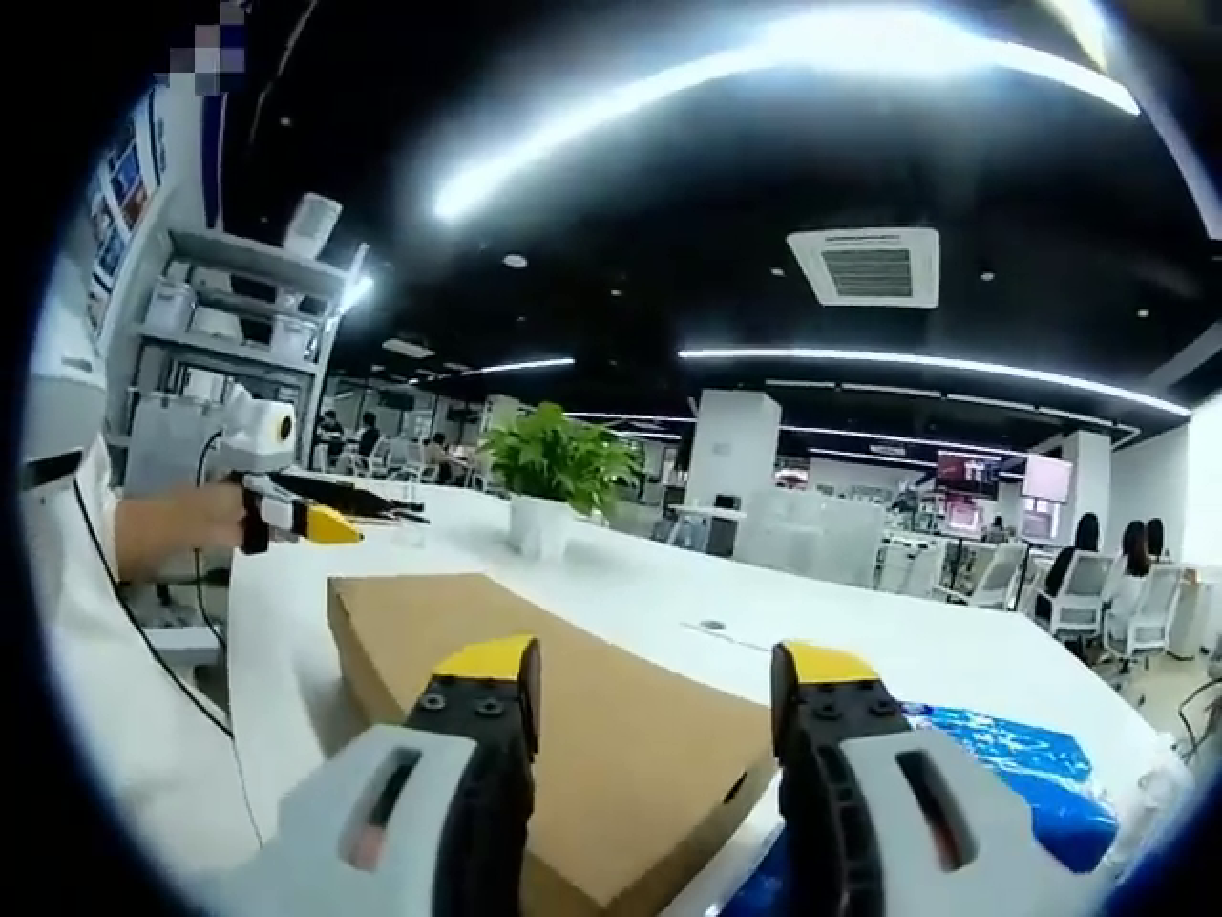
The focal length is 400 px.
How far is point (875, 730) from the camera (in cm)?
5.8
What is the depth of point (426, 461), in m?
4.868
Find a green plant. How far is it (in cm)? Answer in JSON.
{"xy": [548, 457], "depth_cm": 82.1}
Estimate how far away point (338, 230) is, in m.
2.312
